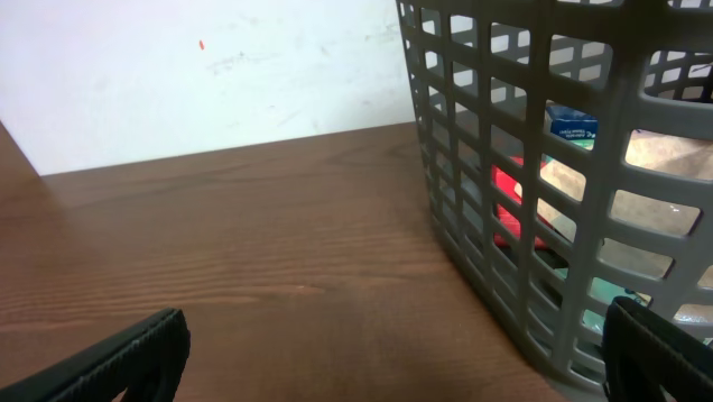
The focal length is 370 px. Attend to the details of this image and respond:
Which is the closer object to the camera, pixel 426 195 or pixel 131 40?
pixel 426 195

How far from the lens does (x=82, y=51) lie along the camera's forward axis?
529 mm

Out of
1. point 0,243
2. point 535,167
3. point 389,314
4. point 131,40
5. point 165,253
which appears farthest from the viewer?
point 131,40

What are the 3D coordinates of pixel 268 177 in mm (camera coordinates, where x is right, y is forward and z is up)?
(-125, 518, 33)

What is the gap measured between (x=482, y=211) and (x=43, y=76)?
66.3cm

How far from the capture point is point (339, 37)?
53.6 centimetres

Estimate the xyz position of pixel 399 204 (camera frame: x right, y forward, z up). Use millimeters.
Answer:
(50, 422, -5)

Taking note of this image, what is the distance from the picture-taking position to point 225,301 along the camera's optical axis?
1.094 feet

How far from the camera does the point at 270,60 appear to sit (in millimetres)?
548

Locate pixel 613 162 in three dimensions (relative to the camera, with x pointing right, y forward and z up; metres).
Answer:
(0.086, 0.119, 0.013)

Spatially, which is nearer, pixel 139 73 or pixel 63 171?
pixel 139 73

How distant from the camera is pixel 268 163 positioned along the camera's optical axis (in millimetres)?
555

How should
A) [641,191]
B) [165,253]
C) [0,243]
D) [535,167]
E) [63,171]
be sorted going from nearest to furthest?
[641,191] < [535,167] < [165,253] < [0,243] < [63,171]

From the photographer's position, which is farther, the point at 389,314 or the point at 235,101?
the point at 235,101

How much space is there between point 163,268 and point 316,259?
0.543ft

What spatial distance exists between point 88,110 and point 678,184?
0.72m

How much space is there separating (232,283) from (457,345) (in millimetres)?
214

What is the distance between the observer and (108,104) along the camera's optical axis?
0.57 m

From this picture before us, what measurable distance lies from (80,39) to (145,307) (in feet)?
1.39

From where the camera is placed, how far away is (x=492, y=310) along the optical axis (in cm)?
28.6

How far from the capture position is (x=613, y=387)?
84 millimetres

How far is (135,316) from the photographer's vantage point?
0.33 metres

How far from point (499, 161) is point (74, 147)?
695 mm
